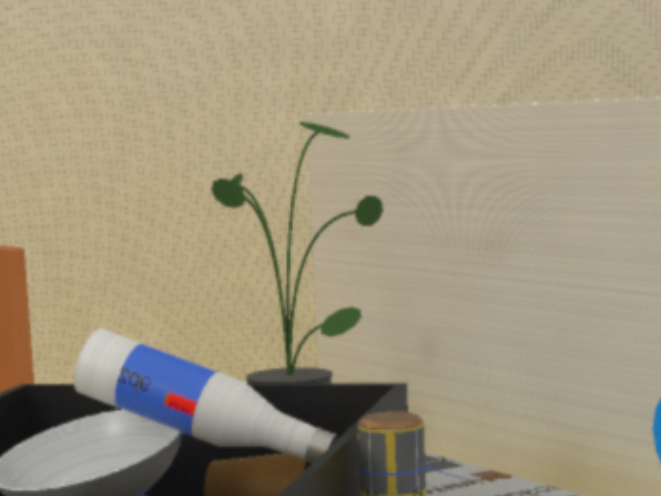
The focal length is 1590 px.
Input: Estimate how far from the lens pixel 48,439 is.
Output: Approximately 1.5 m
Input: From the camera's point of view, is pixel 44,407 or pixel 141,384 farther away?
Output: Pixel 44,407
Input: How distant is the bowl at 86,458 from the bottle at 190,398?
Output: Approximately 0.2 m
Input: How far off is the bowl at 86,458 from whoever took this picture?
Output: Approximately 1.5 m
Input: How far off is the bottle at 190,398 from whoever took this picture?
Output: Approximately 1.3 m
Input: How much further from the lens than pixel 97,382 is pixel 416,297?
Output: Approximately 0.6 m
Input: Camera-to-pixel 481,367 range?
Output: Approximately 1.8 m
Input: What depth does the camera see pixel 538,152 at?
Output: Approximately 1.7 m
